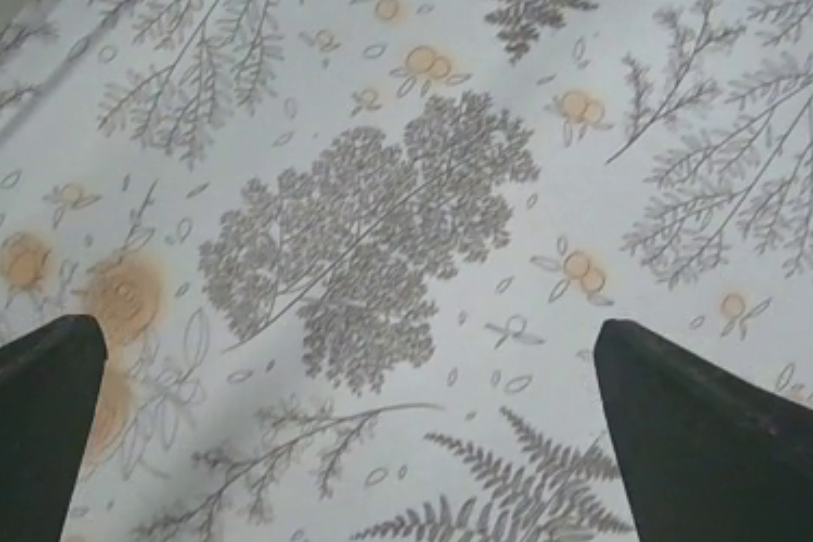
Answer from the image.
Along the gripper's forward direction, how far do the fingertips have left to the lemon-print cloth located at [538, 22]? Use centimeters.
About 18.9cm.

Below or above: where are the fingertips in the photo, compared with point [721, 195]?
Below.

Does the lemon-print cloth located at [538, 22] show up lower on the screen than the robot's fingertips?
No.

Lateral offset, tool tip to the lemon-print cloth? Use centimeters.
Right by 7.0cm.

